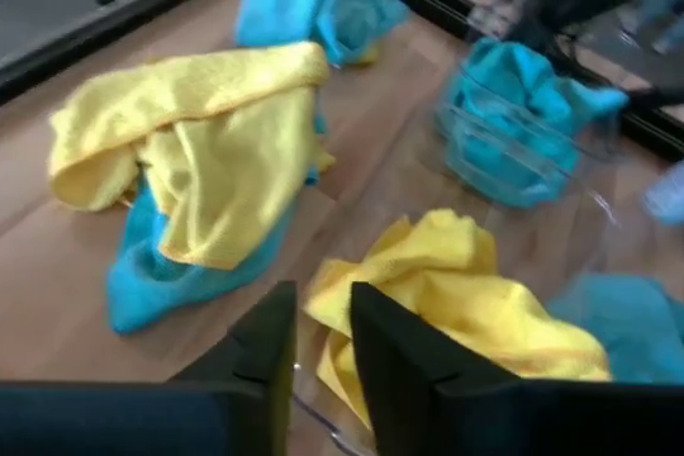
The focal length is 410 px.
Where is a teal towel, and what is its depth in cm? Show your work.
Position in the image: (528, 108)
Endpoints: (489, 197), (550, 65)
Size in pixels = √((550 - 489)² + (197 - 65)²) = 145 px
Real size ≈ 14.2 cm
Distance from the camera = focal length · real size / size in pixels = 410 · 14.2 / 145 = 40.2 cm
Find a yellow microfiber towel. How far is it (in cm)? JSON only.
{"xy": [430, 261], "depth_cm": 28.9}
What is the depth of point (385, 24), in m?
0.487
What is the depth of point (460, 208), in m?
0.411
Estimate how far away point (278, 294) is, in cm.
9.6
